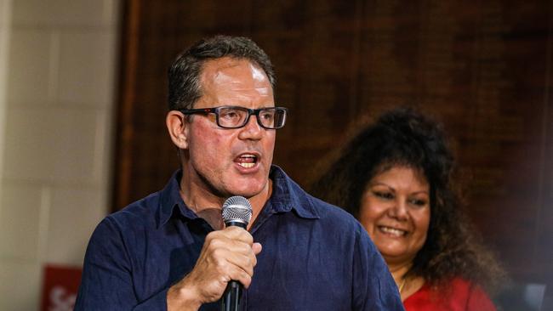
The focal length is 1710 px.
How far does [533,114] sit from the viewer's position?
7.45m

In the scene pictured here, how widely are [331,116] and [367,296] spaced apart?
14.8ft

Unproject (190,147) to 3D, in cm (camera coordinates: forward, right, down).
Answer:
(382, -19, -2)

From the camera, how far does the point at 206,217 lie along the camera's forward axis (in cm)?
385

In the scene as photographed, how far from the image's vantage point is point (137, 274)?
142 inches

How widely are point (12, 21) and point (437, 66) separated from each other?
2.55 metres

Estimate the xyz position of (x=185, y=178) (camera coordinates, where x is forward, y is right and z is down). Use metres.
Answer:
(4.00, -0.21, 0.05)

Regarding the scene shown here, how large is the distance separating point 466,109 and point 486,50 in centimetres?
28

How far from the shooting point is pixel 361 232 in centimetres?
386

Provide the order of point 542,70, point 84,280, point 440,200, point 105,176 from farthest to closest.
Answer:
point 105,176 > point 542,70 > point 440,200 > point 84,280

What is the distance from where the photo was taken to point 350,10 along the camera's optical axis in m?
8.05

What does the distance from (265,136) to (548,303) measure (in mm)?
2797

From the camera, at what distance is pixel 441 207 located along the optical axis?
606 centimetres

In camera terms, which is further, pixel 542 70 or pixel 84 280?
pixel 542 70

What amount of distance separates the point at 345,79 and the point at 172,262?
14.8 ft

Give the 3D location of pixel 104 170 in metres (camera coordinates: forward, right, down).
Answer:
(8.77, -0.88, 0.08)

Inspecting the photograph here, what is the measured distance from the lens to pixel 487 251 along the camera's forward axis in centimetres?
668

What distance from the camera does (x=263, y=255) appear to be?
3.73m

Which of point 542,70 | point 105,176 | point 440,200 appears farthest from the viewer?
point 105,176

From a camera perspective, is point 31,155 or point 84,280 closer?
point 84,280

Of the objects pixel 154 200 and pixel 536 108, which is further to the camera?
pixel 536 108

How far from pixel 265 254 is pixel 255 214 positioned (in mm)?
153

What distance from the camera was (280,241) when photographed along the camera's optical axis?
12.4 ft
